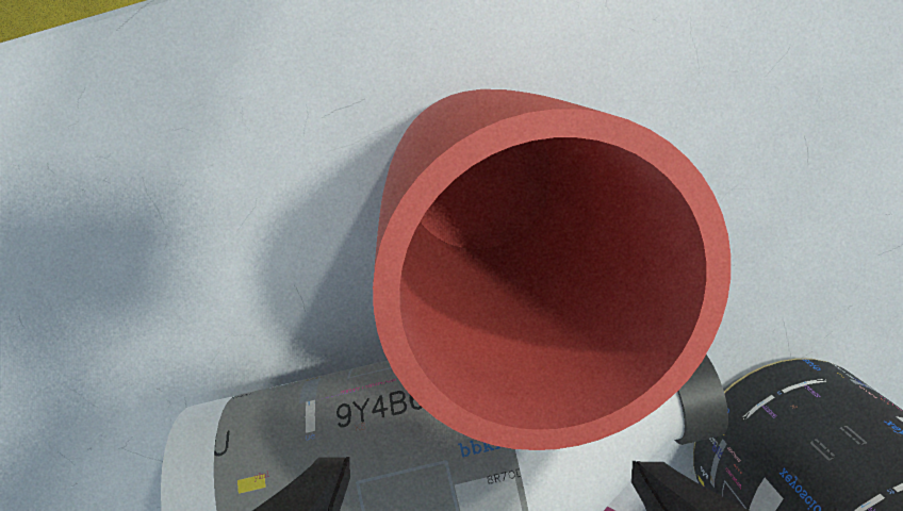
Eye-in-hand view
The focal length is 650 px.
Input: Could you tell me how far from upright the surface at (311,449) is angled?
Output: 39 degrees
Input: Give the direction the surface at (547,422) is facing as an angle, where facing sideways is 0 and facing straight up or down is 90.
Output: 0 degrees
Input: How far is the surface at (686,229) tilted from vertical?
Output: 0 degrees
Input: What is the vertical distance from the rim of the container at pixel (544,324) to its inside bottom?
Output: 10.5 cm
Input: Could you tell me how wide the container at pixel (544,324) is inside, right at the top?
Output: 5.5 cm
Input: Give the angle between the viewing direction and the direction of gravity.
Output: 19 degrees
